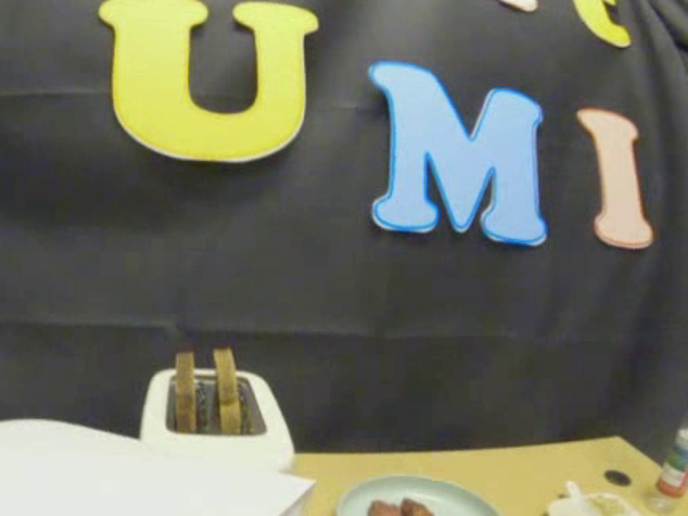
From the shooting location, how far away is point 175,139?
0.72 m

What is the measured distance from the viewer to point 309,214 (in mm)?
788

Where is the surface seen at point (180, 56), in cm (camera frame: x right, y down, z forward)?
(-22.2, -36.7, 72.8)

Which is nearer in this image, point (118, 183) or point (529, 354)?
point (118, 183)

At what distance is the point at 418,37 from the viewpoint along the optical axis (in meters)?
0.84

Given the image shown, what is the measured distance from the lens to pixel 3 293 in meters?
0.64

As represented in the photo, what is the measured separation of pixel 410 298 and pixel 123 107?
55.9 centimetres

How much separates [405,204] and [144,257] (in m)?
0.43

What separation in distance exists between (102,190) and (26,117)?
0.631ft

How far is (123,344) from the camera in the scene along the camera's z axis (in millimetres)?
703

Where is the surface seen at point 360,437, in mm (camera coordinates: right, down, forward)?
(47, 329, 818)

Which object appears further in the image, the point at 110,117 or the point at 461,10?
the point at 461,10

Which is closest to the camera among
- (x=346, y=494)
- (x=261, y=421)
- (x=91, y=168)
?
(x=261, y=421)

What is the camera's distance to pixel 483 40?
86.5 cm

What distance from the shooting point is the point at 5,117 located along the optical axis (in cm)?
64.9

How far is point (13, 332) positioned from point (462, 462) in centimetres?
76.6

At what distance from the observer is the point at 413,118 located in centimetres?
83.1

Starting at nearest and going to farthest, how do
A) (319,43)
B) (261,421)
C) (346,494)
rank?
(261,421), (346,494), (319,43)

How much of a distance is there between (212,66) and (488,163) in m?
0.49

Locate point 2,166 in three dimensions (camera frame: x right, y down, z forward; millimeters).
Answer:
(-507, -180, 647)

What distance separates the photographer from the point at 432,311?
84.2 cm

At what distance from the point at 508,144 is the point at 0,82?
34.11 inches
